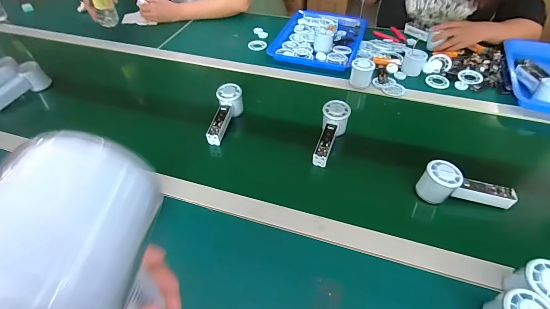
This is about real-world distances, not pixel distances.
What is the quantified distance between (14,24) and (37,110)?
0.600 m

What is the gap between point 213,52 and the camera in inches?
38.56

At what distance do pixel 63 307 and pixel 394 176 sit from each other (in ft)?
1.873

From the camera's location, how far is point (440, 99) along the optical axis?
0.749m

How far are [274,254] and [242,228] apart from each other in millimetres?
64

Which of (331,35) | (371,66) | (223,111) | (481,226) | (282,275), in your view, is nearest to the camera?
(282,275)

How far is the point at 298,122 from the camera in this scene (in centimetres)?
82.1

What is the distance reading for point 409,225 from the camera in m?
0.548

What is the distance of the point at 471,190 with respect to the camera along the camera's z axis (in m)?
0.501

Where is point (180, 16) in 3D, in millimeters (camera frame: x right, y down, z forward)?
(-340, -492, 1067)

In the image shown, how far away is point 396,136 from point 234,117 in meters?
0.450

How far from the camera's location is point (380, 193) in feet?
1.886

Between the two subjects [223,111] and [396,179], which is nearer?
[396,179]

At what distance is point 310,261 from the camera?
0.449m

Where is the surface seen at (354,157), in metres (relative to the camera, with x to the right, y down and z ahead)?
(0.163, 0.007, 0.610)

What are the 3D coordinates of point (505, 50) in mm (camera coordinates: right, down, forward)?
(659, -298, 852)

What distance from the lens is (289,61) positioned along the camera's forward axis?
0.883m

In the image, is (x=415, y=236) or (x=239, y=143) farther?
(x=239, y=143)

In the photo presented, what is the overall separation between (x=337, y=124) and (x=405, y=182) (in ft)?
0.572

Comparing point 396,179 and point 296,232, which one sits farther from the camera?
point 396,179

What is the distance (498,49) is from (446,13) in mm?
246

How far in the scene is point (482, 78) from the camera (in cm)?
77.6

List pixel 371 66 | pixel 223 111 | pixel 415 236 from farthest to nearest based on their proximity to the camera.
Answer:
pixel 371 66 > pixel 223 111 > pixel 415 236
